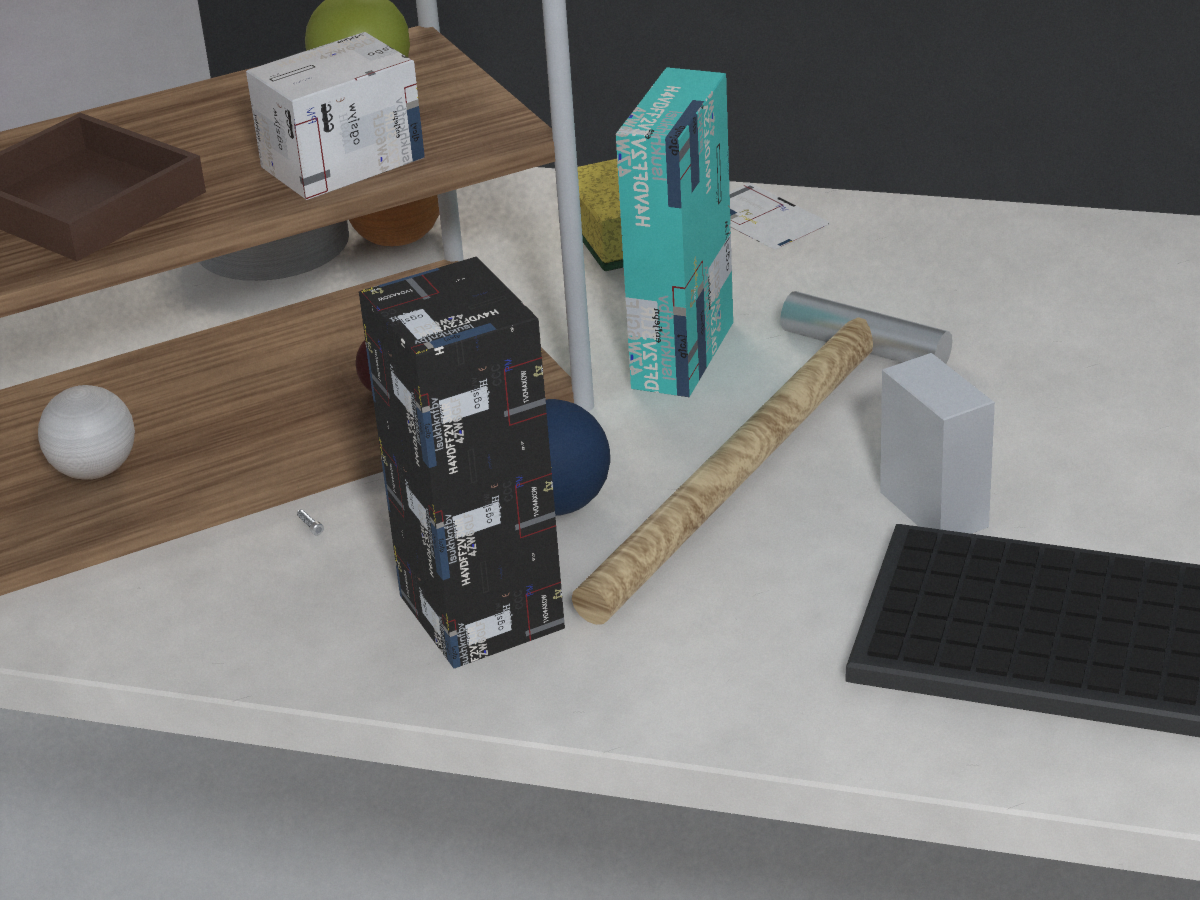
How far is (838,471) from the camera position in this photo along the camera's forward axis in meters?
1.36

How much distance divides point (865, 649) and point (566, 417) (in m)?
0.23

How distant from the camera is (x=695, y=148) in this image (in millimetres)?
1366

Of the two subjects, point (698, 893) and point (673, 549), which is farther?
point (698, 893)

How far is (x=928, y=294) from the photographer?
152.2 cm

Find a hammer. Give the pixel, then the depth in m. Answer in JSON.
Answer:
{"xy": [757, 438], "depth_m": 1.350}

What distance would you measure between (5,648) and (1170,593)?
25.14 inches

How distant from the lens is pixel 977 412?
1.25 meters

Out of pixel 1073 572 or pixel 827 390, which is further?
pixel 827 390

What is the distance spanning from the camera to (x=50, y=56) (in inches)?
140.88

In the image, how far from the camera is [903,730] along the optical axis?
1163 millimetres

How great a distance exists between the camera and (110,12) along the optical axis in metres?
3.71

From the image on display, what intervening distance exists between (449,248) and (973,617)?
1.708 feet

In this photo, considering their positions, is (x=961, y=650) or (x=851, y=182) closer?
(x=961, y=650)

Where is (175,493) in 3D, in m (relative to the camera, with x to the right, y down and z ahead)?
(-0.254, 0.026, 1.357)

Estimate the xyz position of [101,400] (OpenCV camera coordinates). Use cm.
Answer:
(-29.6, -2.9, 134.8)

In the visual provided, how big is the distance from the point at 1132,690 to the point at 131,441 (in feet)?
1.98

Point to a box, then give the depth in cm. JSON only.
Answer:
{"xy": [936, 445], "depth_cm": 125.8}

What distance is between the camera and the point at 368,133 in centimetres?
128.7
